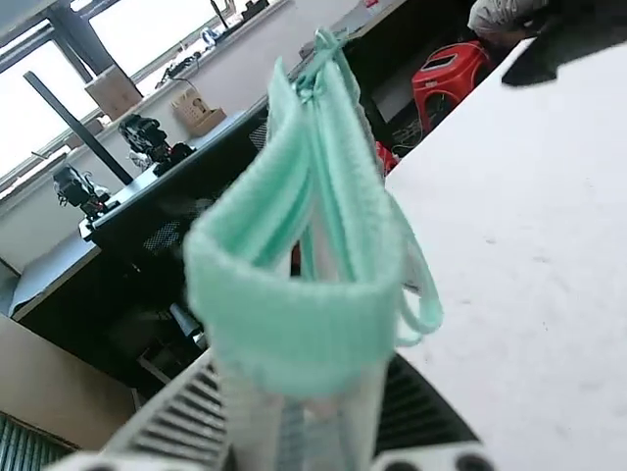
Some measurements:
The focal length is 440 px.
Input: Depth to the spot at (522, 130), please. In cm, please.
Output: About 51.8 cm
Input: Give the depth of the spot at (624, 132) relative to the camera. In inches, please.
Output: About 16.1 in
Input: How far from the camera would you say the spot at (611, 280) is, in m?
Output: About 0.319 m
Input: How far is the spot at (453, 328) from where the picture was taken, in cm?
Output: About 38.1 cm
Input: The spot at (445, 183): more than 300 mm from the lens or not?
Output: Yes
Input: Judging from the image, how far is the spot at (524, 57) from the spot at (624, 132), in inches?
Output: About 11.7 in
